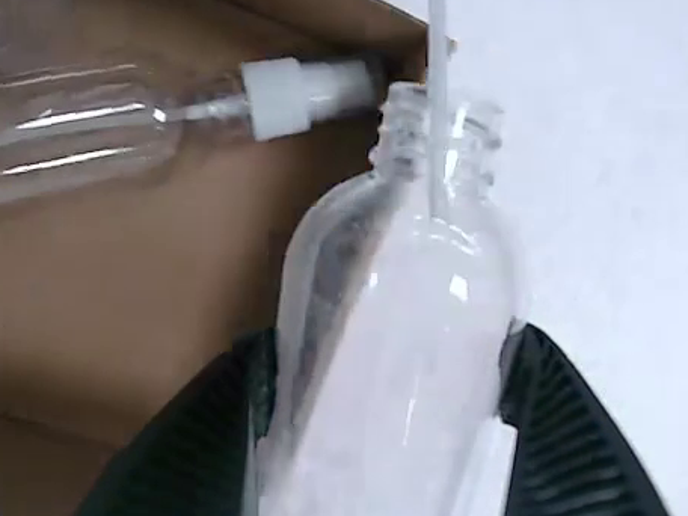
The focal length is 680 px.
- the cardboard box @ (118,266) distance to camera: 23.4 cm
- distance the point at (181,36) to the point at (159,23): 0.8 cm
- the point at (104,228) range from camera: 23.3 cm
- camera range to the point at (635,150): 24.9 cm
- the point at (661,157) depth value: 25.0 cm
